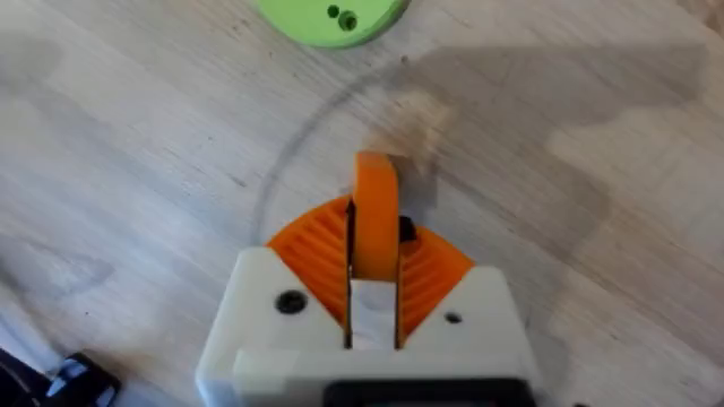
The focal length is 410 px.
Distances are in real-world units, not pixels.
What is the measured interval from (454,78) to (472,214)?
0.080 metres

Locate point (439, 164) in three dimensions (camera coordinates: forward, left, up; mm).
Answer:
(243, -42, 19)

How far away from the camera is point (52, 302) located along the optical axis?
1.029 ft

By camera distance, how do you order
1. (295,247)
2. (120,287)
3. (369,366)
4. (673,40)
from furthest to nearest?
(120,287), (673,40), (295,247), (369,366)

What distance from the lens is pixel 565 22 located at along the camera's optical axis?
0.214 metres

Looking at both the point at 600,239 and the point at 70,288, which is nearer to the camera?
the point at 600,239

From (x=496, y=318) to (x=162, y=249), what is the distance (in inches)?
9.30

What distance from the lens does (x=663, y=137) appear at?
0.222 m

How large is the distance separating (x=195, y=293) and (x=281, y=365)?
0.209 metres

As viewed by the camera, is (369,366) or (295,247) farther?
(295,247)

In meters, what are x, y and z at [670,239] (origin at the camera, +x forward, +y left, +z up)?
(0.235, -0.172, -0.024)

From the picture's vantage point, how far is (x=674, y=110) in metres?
0.218

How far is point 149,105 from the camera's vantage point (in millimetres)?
260

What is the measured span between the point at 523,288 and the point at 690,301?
94 mm

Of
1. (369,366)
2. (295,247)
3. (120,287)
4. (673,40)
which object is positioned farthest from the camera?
(120,287)

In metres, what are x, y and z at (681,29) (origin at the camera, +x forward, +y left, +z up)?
(0.208, -0.158, 0.084)

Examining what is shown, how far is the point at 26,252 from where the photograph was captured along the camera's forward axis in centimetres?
30.5

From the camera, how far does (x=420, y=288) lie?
0.155 m

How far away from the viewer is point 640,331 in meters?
0.252

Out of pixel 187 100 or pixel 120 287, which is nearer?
pixel 187 100

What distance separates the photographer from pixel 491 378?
0.106m

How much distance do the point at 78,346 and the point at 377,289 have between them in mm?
243

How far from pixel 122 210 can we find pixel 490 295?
251mm
